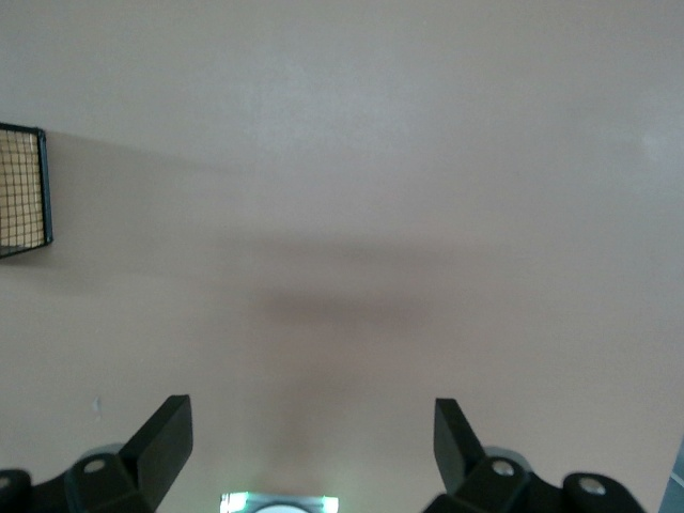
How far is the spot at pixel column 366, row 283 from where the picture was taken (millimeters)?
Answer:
About 615 mm.
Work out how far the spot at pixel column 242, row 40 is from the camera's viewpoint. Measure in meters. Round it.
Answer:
I'd estimate 0.53 m.
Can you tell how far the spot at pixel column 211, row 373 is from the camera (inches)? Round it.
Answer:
It's roughly 25 in from the lens.
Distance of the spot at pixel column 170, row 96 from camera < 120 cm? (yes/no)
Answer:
yes
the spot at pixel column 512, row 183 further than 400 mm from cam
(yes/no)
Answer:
yes
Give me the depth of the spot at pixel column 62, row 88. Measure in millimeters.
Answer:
538 mm, roughly.
